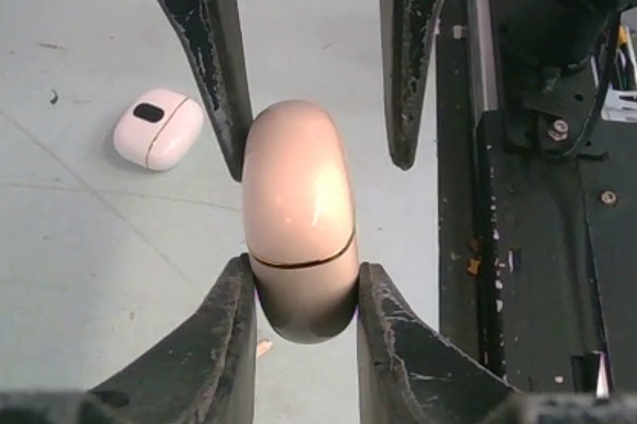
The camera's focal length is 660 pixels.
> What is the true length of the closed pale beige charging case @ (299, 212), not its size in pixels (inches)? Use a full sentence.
Along its longest axis, the closed pale beige charging case @ (299, 212) measures 2.0 in.
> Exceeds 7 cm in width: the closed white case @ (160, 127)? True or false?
False
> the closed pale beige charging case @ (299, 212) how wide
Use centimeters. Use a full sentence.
From the image, the width of the closed pale beige charging case @ (299, 212) is estimated at 2.2 cm.
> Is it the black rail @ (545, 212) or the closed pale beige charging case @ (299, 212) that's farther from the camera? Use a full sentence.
Between the black rail @ (545, 212) and the closed pale beige charging case @ (299, 212), the object deeper in the scene is the black rail.
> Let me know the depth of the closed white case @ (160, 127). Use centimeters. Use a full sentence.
From the lens, the closed white case @ (160, 127) is about 39.0 cm away.
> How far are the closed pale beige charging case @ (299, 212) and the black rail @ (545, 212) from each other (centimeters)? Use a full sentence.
The black rail @ (545, 212) lies at a distance from the closed pale beige charging case @ (299, 212) of about 32.2 cm.
